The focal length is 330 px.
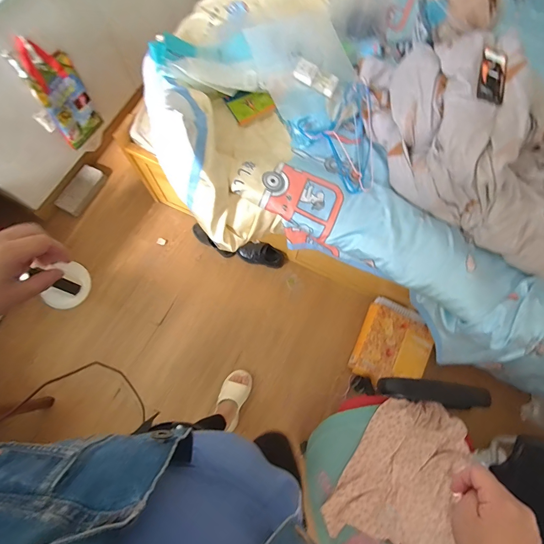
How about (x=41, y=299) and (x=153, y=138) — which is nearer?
(x=153, y=138)

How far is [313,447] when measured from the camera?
38.57 inches

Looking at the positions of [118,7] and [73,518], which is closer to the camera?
[73,518]

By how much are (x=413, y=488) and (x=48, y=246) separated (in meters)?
1.010

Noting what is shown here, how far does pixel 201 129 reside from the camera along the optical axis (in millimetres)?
908

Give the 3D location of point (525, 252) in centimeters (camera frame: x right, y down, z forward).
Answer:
(76.6, -5.8, 95.5)

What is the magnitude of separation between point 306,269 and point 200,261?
0.483 meters

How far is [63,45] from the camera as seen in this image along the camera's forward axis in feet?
3.976

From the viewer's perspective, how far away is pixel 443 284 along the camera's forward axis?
3.241ft

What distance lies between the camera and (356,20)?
1.074 meters

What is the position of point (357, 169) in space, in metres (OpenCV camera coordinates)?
(0.295, -0.353, 1.120)

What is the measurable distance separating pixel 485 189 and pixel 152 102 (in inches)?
43.40

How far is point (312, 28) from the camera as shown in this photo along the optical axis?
1.091 metres

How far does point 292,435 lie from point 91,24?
1.732 meters

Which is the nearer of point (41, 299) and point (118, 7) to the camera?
point (118, 7)

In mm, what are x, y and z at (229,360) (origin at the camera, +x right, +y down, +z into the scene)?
(-182, 381, 1415)

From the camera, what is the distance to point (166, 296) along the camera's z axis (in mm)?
1499

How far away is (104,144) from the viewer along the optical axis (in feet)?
5.344

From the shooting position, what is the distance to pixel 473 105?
0.843m

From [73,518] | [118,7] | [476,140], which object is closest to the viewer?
[73,518]

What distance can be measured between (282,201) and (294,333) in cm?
63.5

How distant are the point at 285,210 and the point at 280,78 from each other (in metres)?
0.472

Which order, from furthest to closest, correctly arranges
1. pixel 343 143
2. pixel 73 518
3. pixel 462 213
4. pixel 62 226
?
pixel 62 226
pixel 343 143
pixel 462 213
pixel 73 518
